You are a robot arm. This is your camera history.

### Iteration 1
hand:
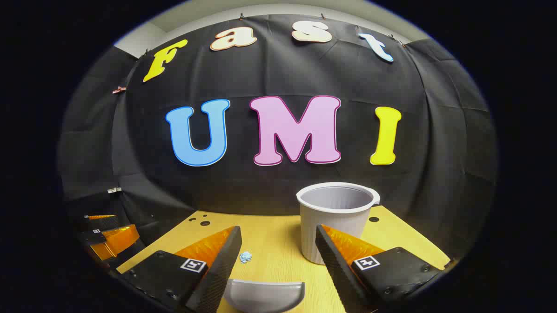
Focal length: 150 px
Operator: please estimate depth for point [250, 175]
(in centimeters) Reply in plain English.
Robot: Looks like 63.6 centimetres.
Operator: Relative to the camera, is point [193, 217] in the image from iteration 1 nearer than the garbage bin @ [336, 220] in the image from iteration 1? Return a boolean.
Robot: False

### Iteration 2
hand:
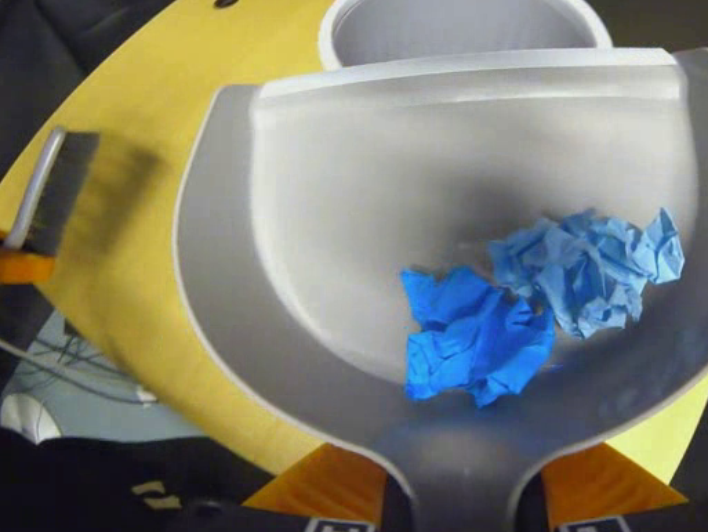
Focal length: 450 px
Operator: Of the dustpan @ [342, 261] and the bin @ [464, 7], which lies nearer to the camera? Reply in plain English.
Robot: Pretty sure it's the dustpan.
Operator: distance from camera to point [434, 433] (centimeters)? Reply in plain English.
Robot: 12.2 centimetres from the camera.
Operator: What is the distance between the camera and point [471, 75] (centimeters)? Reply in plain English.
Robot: Depth: 14.5 centimetres.
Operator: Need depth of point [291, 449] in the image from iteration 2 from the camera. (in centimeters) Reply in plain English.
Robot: The depth is 44.6 centimetres.

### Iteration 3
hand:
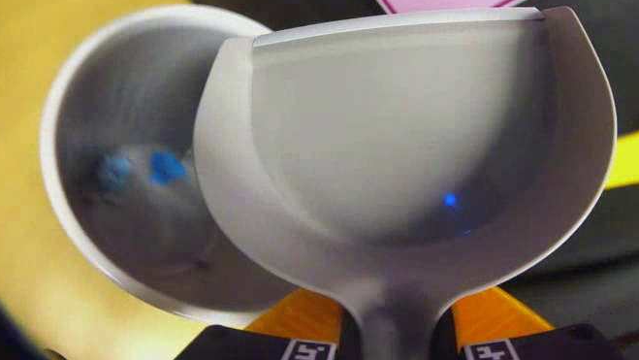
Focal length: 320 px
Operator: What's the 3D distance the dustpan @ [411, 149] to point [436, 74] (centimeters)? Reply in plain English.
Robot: approx 4.6 centimetres
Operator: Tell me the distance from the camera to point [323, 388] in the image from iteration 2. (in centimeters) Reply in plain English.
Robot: Approximately 14.0 centimetres.
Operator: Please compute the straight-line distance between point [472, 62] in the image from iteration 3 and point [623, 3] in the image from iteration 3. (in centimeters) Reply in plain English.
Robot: Just about 22.1 centimetres.
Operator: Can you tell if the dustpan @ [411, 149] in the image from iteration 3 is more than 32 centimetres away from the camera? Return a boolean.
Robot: False
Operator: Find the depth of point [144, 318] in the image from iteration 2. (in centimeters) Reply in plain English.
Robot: Close to 52.9 centimetres.
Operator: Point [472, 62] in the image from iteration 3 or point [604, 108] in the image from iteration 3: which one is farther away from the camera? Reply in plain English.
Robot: That's point [472, 62] in the image from iteration 3.
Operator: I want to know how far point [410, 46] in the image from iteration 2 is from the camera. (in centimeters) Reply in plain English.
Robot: I'd say 38.2 centimetres.
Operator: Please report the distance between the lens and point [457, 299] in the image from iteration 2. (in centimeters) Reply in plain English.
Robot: The camera is 14.1 centimetres from point [457, 299] in the image from iteration 2.
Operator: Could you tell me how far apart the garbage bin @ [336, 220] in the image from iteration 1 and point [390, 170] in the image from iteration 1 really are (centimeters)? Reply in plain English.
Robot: They're about 50.9 centimetres apart.
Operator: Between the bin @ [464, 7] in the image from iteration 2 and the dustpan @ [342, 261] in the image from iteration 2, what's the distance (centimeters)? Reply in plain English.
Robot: Around 33.3 centimetres, point to point.
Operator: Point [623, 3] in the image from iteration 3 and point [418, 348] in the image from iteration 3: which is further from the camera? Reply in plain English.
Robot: Point [623, 3] in the image from iteration 3 is farther.
